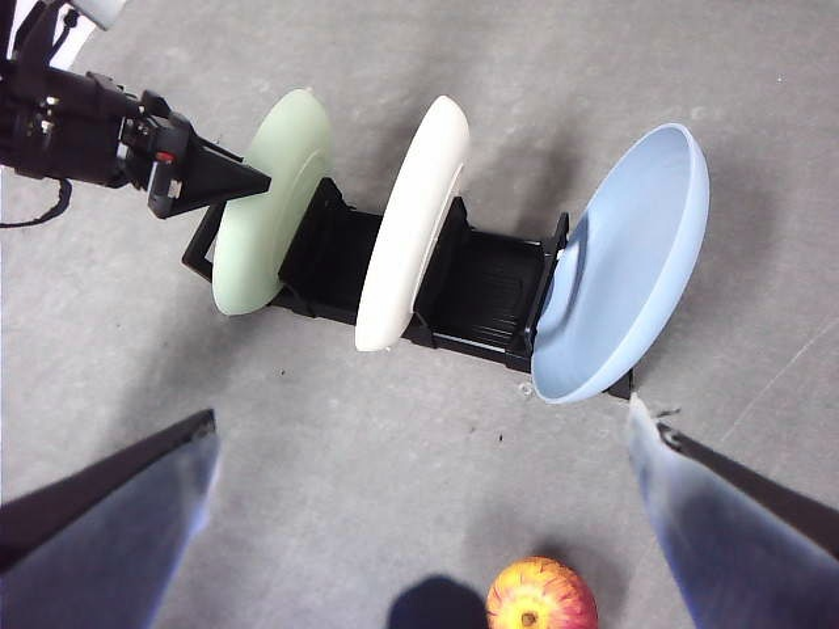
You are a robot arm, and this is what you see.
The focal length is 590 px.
How far must I push the gripper forward so the fingertips line up with the blue plate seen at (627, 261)?
A) 13.1 centimeters
B) 6.1 centimeters
C) 61.2 centimeters
D) 28.3 centimeters
D
How far should you strafe to line up with the blue plate?
A) 13.9 centimeters right
B) 13.9 centimeters left
A
